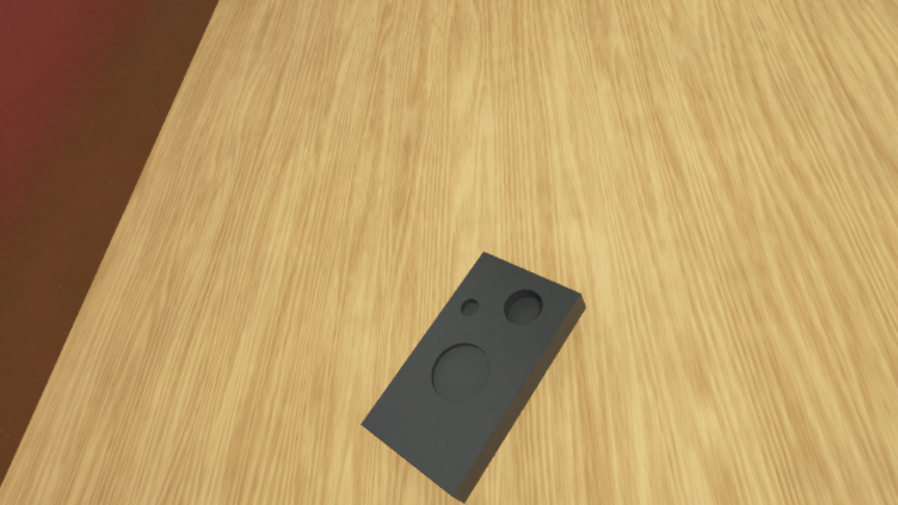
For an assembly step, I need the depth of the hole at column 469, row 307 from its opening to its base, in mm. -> 5
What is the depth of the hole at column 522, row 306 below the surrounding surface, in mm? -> 10
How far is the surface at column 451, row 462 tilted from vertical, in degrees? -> 90
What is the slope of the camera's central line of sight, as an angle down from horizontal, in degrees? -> 50
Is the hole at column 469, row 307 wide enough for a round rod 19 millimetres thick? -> nope
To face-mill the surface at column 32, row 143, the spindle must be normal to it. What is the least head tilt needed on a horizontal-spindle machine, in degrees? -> 0
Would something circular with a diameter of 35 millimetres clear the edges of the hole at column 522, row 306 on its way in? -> nope
